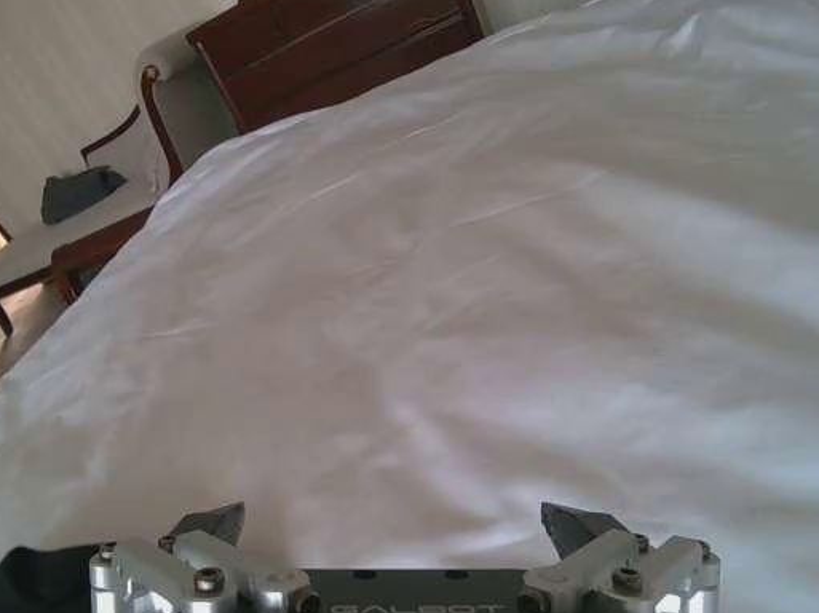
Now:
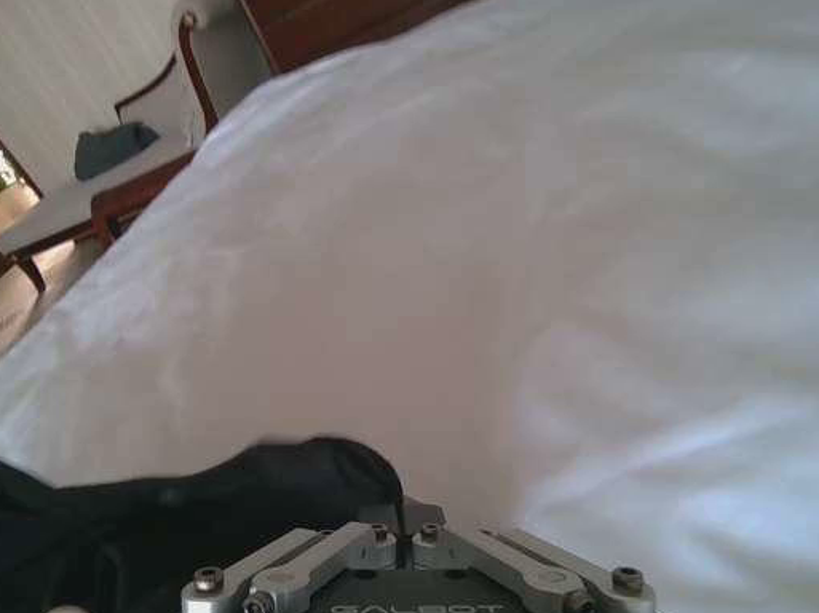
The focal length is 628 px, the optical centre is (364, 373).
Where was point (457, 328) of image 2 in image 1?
[342, 425]
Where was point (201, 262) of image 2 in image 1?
[139, 340]
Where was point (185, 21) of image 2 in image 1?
[148, 74]
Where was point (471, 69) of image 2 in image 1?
[394, 150]
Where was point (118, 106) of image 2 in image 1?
[85, 151]
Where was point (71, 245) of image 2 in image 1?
[39, 287]
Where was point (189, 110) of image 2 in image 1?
[153, 158]
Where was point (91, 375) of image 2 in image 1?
[29, 456]
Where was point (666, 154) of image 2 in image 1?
[530, 261]
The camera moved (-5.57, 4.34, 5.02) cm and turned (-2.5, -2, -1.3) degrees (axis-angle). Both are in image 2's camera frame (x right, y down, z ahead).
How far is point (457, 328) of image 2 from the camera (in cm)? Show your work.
In image 1: (342, 425)
Lens distortion: small
With the camera's turn undone = (342, 425) rotated by (2.5, 2, 1.3) degrees = (363, 397)
Parallax in x = 363 − 457 = -94 px
Pixels from centre = 363 − 364 = -1 px
Depth = (focal length × move right − pixels from centre × move ahead) ÷ parallax = (628 × (-5.57) − (-1) × 5.02) ÷ (-94) = (-3497.96 − (-5.02)) ÷ (-94) = -3492.94 ÷ (-94) = 37.2 cm
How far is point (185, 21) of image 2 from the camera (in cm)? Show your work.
In image 1: (148, 74)
Lens distortion: small
With the camera's turn undone = (148, 74) rotated by (2.5, 2, 1.3) degrees = (175, 39)
Parallax in y = 39 − 21 = 18 px
Pixels from centre = 39 − 373 = -334 px
Depth = (focal length × move down − pixels from centre × move ahead) ÷ parallax = (628 × 4.34 − (-334) × 5.02) ÷ 18 = (2725.52 − (-1676.68)) ÷ 18 = 4402.2 ÷ 18 = 244.6 cm
